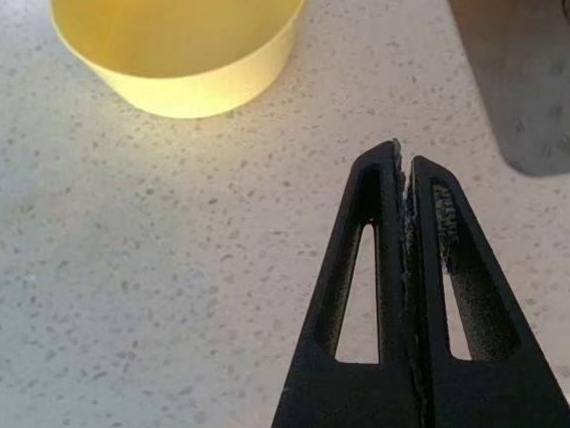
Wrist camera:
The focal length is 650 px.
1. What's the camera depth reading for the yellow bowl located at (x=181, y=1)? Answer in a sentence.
The camera is 13.8 inches from the yellow bowl located at (x=181, y=1).
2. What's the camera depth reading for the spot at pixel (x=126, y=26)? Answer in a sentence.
The camera is 13.5 inches from the spot at pixel (x=126, y=26).
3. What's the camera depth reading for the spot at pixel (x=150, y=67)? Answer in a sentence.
The camera is 13.2 inches from the spot at pixel (x=150, y=67).
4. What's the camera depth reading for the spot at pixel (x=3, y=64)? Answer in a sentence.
The camera is 13.8 inches from the spot at pixel (x=3, y=64).
